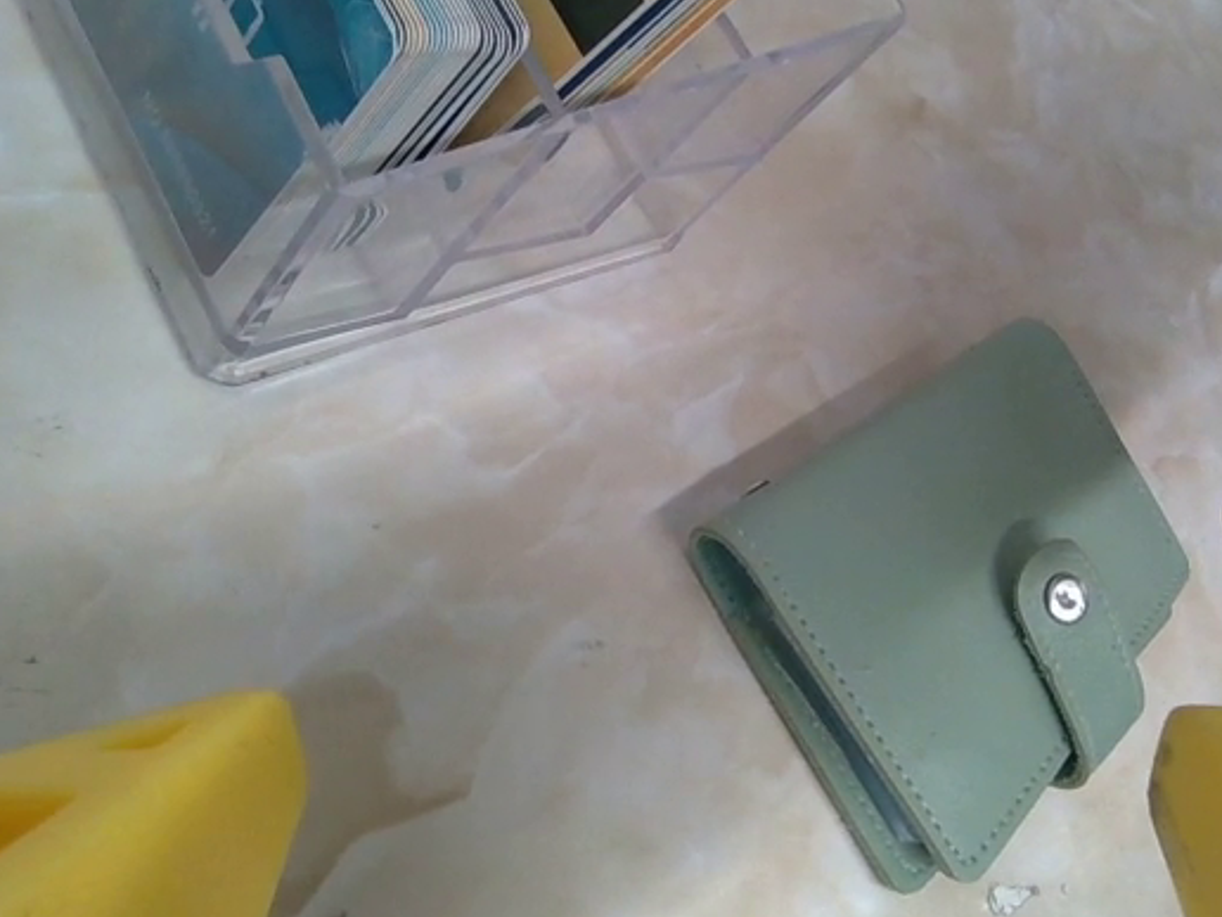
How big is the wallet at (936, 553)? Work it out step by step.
Physical span ≈ 8.2 cm
Edge pixels: (859, 426), (1076, 785)
Apparent span = √((1076 − 859)² + (785 − 426)²) = 419 px
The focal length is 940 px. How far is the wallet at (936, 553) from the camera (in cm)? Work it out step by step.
Depth = focal length × physical span / apparent span = 940 × 8.2 / 419 = 18.4 cm
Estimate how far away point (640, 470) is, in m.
0.177
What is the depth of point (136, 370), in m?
0.145
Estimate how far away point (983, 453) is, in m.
0.197
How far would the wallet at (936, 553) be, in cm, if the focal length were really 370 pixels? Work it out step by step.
Depth = focal length × physical span / apparent span = 370 × 8.2 / 419 = 7.2 cm
